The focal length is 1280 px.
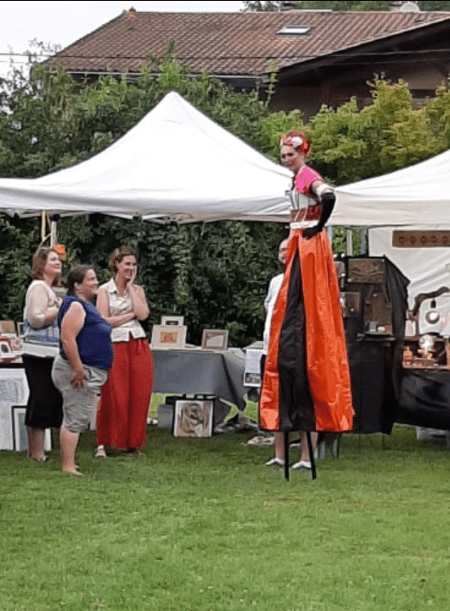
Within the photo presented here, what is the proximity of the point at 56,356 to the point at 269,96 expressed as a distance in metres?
14.7

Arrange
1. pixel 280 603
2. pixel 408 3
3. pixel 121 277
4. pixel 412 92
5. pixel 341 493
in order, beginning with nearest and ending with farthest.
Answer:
pixel 280 603
pixel 341 493
pixel 121 277
pixel 412 92
pixel 408 3

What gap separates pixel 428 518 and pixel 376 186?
10.5 ft

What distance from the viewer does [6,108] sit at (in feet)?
59.1

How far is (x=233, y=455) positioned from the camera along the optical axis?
31.9 feet

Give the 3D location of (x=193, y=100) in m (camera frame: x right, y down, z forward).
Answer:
(-0.44, -2.82, 17.69)

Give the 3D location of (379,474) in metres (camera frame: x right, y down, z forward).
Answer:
(1.05, 1.15, 8.73)

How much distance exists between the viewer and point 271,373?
26.5 feet

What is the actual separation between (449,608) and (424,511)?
2.11m

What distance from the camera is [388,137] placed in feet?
65.7

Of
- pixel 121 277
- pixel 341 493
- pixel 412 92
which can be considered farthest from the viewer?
pixel 412 92

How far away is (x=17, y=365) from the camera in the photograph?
9.83 m

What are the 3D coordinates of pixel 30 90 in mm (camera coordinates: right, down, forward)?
(-2728, -3026, 18016)

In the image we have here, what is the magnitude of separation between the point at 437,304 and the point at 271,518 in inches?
215

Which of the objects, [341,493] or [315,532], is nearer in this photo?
[315,532]

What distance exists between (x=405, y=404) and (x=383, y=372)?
0.37 m

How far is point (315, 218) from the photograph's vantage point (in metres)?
7.88

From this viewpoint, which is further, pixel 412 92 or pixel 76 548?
pixel 412 92

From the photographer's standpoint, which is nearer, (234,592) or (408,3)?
(234,592)

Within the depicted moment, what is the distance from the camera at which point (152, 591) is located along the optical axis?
541 cm

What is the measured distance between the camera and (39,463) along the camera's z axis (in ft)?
29.8

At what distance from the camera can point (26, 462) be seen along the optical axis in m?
9.13

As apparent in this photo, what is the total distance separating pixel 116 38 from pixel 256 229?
644 inches
